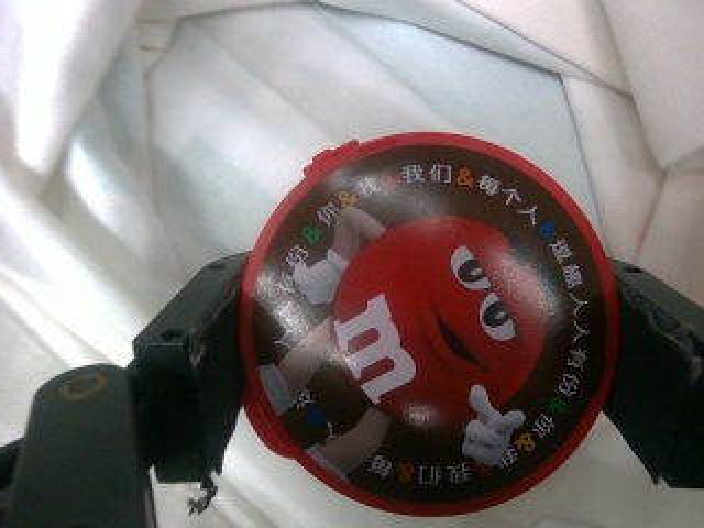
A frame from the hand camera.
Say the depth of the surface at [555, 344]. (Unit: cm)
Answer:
Somewhere near 8.2 cm.
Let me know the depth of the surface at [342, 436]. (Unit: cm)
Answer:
I'd estimate 8.3 cm.
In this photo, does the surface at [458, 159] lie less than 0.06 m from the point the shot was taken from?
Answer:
no
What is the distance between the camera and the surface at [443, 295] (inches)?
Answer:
The depth is 3.2 in.
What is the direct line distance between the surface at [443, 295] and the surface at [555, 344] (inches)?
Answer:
They're about 0.8 in apart.
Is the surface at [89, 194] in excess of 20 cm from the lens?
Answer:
no
